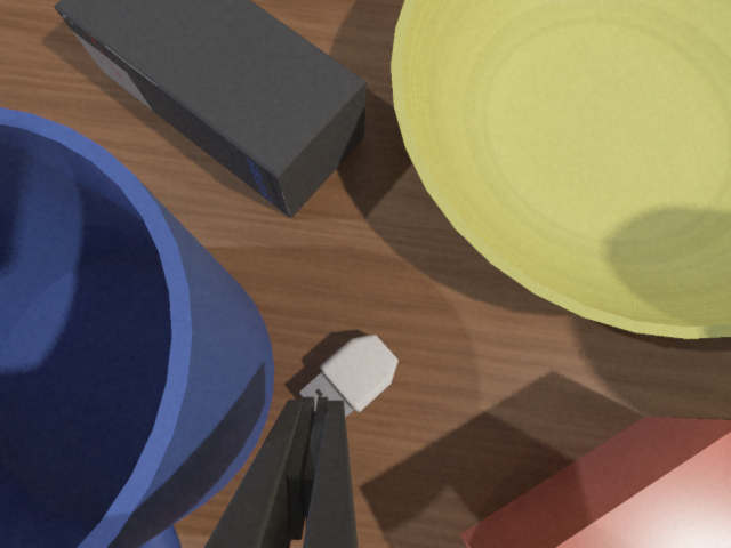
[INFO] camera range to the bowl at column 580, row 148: 7 in
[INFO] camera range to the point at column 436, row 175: 6 in
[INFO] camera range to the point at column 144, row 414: 6 in
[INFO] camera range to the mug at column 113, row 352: 6 in
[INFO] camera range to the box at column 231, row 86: 5 in
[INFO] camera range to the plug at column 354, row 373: 6 in
